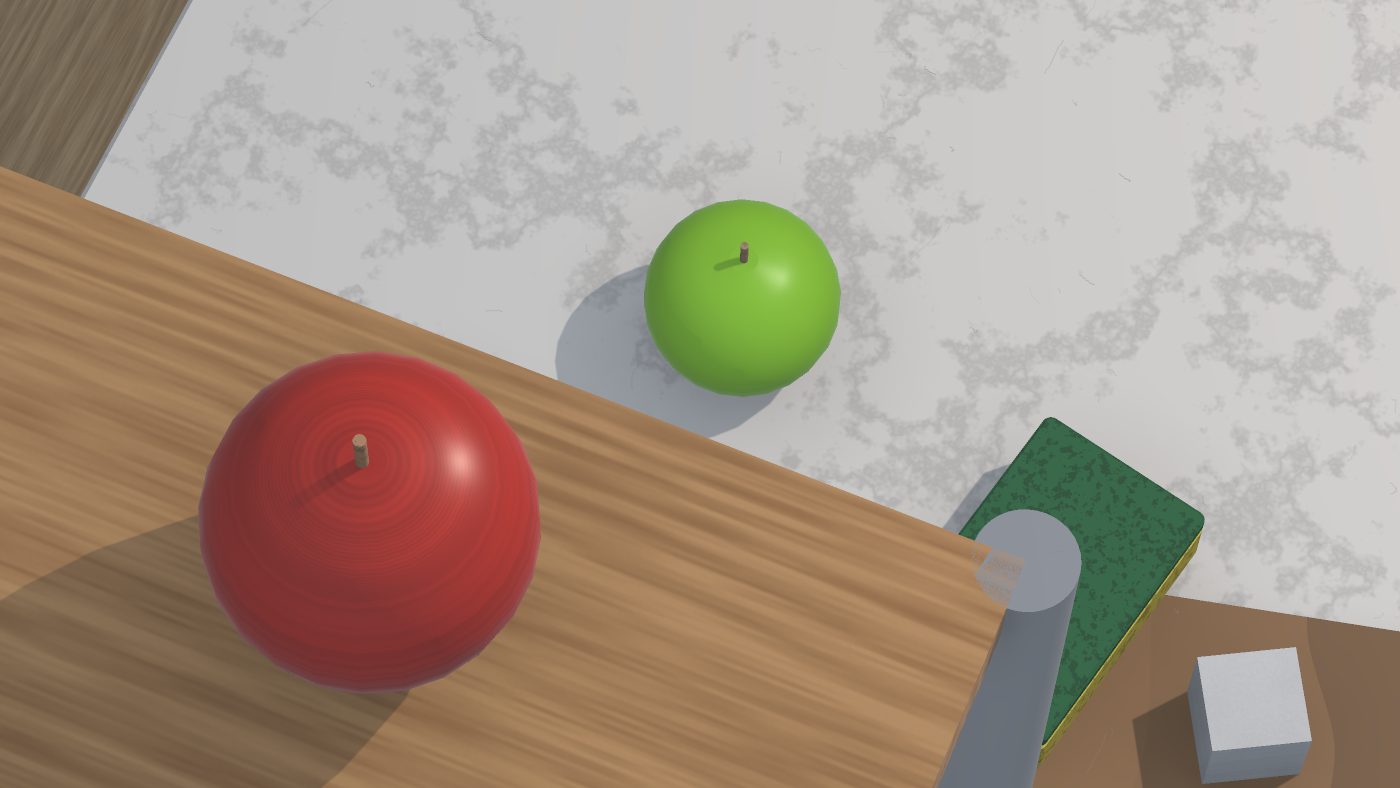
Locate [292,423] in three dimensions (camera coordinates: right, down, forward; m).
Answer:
(-0.075, 0.005, 0.924)

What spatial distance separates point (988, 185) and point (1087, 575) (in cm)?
15.1

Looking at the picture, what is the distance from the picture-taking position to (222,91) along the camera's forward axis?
5.317 feet

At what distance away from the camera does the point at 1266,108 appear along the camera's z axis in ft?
5.323

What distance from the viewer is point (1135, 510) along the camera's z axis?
153.4 cm

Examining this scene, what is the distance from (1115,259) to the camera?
160.0cm

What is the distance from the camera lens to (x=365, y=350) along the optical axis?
99.2cm

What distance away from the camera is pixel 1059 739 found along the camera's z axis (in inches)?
60.24

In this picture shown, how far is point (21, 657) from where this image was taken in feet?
3.167

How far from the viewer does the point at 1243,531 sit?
61.55 inches

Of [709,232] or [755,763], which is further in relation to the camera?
[709,232]

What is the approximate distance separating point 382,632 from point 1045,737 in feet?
2.001

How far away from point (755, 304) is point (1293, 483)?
182mm

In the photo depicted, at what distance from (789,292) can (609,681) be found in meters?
0.580

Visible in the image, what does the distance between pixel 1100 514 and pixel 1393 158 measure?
17.3 centimetres

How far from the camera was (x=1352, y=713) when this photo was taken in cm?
153.7

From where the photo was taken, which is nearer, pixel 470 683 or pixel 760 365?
pixel 470 683

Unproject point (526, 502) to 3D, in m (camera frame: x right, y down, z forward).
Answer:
(-0.032, 0.020, 0.934)

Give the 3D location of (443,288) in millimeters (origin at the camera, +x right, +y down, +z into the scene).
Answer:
(-82, -34, 1593)

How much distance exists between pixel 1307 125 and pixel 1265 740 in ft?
0.744

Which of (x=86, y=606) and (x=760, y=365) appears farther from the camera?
(x=760, y=365)
